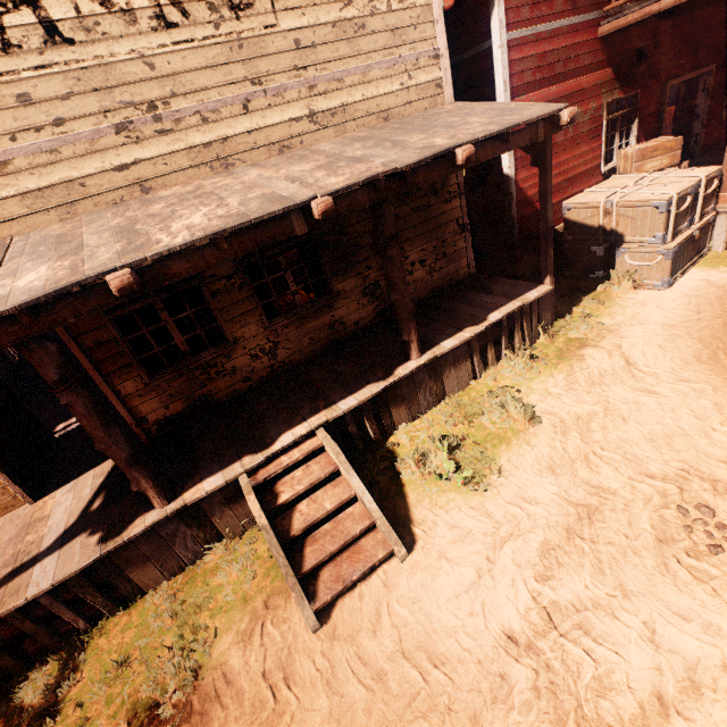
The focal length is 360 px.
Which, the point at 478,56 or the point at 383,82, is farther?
the point at 478,56

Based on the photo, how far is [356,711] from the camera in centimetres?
313

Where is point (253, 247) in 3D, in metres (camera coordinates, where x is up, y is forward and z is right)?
(1.21, 3.79, -1.14)

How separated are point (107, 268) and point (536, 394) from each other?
5789 mm

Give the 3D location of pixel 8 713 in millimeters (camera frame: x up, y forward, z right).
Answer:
(-3753, 3893, -3801)

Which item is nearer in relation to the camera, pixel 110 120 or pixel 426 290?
pixel 110 120

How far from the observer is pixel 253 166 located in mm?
5223

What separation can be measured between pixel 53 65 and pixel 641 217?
9.37 metres

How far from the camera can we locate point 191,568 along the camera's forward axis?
15.8ft

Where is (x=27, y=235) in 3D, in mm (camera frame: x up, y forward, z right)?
(1517, 4316, -3986)

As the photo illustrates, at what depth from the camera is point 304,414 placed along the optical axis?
17.4 feet

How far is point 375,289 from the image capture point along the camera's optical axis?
7066mm

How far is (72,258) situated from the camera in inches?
134

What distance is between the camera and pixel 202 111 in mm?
4863

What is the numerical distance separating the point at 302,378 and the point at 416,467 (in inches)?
95.0

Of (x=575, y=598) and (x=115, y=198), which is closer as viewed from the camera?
(x=575, y=598)

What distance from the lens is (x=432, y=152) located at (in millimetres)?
4230

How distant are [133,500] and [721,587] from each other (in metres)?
6.31

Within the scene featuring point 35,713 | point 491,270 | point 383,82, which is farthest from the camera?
point 491,270

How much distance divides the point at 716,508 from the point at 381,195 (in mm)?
4880

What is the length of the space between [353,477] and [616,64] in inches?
436

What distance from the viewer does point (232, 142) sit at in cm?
515

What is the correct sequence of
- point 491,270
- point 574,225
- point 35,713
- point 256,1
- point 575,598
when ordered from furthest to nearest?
point 491,270 → point 574,225 → point 256,1 → point 35,713 → point 575,598
